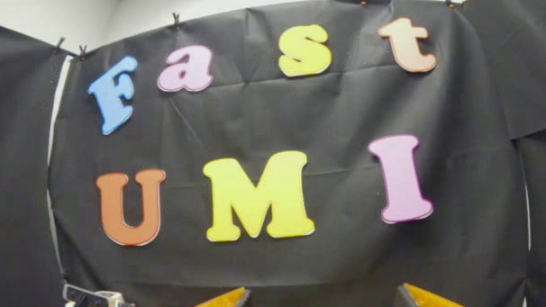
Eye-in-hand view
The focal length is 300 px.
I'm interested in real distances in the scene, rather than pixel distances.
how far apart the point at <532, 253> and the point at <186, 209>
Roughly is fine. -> 124 cm
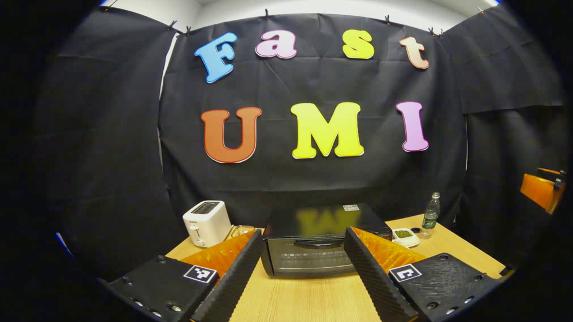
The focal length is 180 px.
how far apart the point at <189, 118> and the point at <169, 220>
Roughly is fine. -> 63 cm
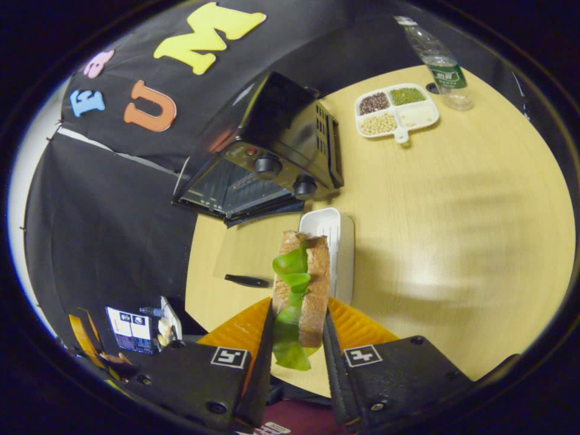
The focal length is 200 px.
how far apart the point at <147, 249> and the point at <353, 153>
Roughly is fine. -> 139 cm
